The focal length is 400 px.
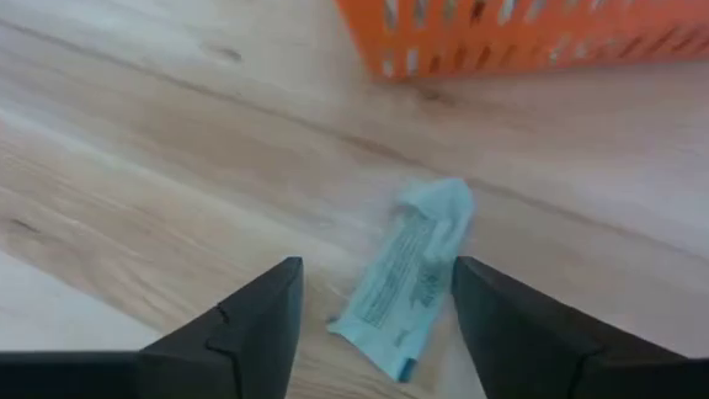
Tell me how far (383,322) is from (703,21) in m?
0.118

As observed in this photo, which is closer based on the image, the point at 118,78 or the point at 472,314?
the point at 472,314

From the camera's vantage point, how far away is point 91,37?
0.498 ft

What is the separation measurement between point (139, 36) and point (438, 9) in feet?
0.385

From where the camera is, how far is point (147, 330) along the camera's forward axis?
0.117 m

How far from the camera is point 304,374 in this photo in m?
0.110

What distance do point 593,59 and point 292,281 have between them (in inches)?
4.53

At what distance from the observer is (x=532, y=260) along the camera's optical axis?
11.6 cm

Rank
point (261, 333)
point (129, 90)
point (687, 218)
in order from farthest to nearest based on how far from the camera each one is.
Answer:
point (129, 90), point (687, 218), point (261, 333)

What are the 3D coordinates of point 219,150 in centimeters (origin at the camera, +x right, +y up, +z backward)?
(-4.5, 1.6, -13.3)

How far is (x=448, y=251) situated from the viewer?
0.118m

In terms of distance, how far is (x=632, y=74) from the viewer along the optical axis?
13.1 centimetres

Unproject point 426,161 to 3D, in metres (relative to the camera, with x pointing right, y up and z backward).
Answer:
(0.022, 0.012, -0.127)

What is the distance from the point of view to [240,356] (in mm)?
59

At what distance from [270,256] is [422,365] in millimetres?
54

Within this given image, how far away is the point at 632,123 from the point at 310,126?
10.1 centimetres

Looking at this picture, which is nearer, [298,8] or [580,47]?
[580,47]

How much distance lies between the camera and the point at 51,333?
0.388ft

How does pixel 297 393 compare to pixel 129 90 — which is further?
pixel 129 90

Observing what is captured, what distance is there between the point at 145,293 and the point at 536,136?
0.131m

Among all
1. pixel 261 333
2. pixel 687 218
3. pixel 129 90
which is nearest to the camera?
pixel 261 333

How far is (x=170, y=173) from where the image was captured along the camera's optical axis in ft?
0.433

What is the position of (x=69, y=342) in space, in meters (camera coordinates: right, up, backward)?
(-0.087, -0.044, -0.117)
